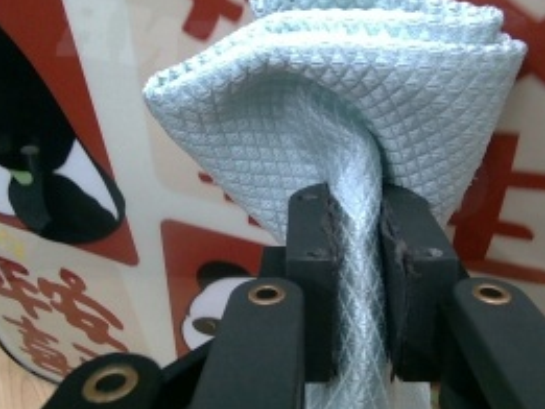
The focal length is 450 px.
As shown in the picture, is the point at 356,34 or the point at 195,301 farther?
the point at 195,301

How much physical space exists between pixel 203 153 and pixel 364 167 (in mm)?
35

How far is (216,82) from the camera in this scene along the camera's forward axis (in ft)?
0.28

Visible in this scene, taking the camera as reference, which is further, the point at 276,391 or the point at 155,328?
the point at 155,328

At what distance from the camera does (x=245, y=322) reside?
65 mm

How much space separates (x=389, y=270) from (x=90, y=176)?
0.384ft

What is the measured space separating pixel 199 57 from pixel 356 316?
5.8 cm

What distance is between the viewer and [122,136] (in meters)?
0.14

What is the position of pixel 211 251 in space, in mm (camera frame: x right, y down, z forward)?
(-20, 16, 156)

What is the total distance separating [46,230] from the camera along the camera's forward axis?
198mm

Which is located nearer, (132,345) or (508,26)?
(508,26)

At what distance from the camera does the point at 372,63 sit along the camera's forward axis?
77mm

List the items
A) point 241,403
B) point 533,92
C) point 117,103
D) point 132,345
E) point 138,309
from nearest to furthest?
point 241,403
point 533,92
point 117,103
point 138,309
point 132,345

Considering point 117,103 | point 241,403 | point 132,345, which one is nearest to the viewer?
point 241,403

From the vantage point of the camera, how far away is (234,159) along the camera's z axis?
0.325 ft

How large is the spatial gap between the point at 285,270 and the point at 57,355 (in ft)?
0.82

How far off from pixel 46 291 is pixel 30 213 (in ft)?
0.18

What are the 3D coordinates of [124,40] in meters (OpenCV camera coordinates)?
(-0.038, -0.042, 0.119)

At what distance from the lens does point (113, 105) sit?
13.5 cm

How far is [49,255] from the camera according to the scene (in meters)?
0.21

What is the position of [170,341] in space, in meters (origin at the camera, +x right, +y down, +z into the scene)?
(-0.045, 0.061, 0.209)

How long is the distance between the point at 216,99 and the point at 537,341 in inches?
2.69

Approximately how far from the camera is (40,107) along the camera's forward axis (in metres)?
0.15
